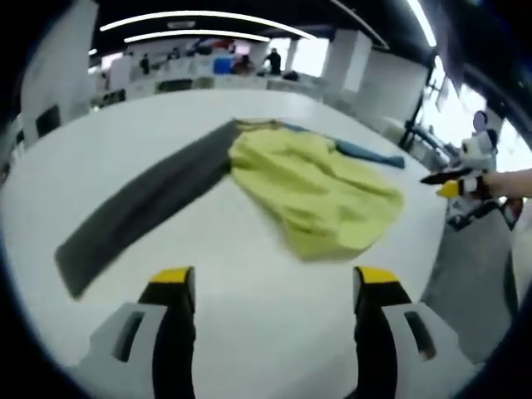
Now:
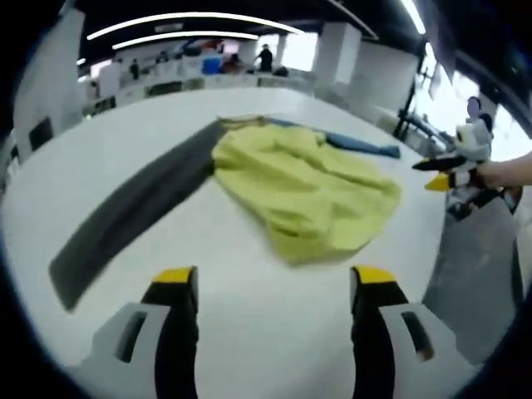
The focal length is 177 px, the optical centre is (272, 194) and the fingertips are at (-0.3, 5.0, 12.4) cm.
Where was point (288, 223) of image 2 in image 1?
[302, 221]
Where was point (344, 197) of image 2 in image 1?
[352, 201]
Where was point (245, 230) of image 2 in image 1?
[261, 227]
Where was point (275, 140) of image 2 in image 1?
[287, 143]
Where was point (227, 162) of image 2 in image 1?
[243, 162]
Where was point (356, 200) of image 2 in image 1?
[362, 205]
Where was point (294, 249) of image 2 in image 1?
[307, 245]
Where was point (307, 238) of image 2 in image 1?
[319, 236]
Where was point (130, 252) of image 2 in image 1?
[143, 244]
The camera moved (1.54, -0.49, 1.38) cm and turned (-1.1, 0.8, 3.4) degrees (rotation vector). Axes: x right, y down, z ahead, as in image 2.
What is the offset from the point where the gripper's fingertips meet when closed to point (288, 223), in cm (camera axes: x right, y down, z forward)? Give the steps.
In image 1: (302, 221)
Lens distortion: small
Corrected for the turn = (302, 221) rotated by (1.1, -0.8, -3.4) degrees = (301, 216)
Shift in x = 301 − 288 = 13 px
Pixels from centre = 301 − 272 = 29 px
Depth = (focal length × move right − pixels from centre × move ahead) ÷ shift = (177 × 1.54 − 29 × 1.38) ÷ 13 = (272.58 − 40.02) ÷ 13 = 232.56 ÷ 13 = 17.9 cm
Right of the camera = (x − centre x) × depth ÷ focal length = (288 − 272) × 17.9 ÷ 177 = 1.6 cm
Down from the camera = (y − centre y) × depth ÷ focal length = (223 − 194) × 17.9 ÷ 177 = 2.9 cm
From the fingertips = (right, down, depth) − fingertips = (1.6, 2.9, 17.9) − (-0.3, 5.0, 12.4) = (1.9, -2.1, 5.5) cm
Between the fingers? no
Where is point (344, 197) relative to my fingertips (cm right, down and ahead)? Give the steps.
In image 1: (352, 201)
Lens distortion: small
Corrected for the turn = (352, 201) rotated by (1.1, -0.8, -3.4) degrees = (349, 193)
Shift in x = 349 − 344 = 5 px, too small to triangulate
Estimated depth ≈ 24.5 cm
Right of the camera ≈ 10.5 cm
Down from the camera ≈ 0.4 cm
From the fingertips = (right, down, depth) − fingertips = (10.5, 0.4, 24.5) − (-0.3, 5.0, 12.4) = (10.8, -4.6, 12.1) cm
Between the fingers? no
